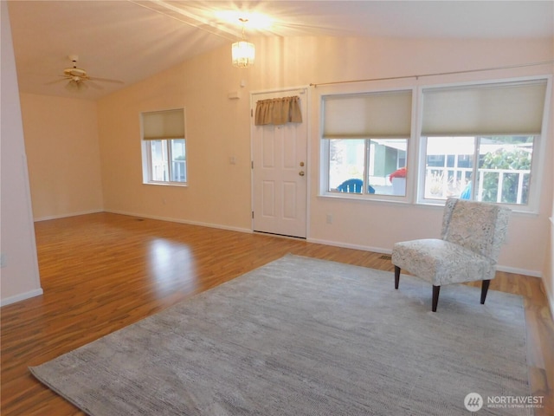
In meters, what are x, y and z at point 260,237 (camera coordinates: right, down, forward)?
(-0.26, 0.46, 5.44)

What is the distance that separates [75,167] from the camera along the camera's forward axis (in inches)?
292

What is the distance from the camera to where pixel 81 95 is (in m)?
7.17

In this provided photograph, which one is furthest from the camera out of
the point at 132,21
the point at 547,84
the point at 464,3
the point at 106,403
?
the point at 132,21

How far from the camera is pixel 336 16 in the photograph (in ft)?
12.0

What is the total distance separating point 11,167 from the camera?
299cm

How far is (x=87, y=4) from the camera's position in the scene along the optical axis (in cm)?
386

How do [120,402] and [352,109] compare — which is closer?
[120,402]

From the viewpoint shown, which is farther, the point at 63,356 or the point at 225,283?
the point at 225,283

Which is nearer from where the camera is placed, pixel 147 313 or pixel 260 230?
pixel 147 313

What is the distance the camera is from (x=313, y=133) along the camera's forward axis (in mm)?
4961

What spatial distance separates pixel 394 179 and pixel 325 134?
3.70ft

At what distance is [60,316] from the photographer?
2814 mm

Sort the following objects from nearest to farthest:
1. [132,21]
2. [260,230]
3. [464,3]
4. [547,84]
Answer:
1. [464,3]
2. [547,84]
3. [132,21]
4. [260,230]

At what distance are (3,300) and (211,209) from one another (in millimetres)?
3469

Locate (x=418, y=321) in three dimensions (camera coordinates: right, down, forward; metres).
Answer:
(1.09, 0.87, 2.69)

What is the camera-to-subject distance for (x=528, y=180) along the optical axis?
3.72 meters

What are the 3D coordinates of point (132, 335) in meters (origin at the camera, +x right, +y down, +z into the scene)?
(-1.02, 0.90, 2.48)

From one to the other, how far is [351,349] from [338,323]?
35 cm

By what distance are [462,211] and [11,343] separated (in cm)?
377

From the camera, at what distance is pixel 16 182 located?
120 inches

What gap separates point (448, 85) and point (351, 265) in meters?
2.31

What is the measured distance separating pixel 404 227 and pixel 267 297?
86.8 inches
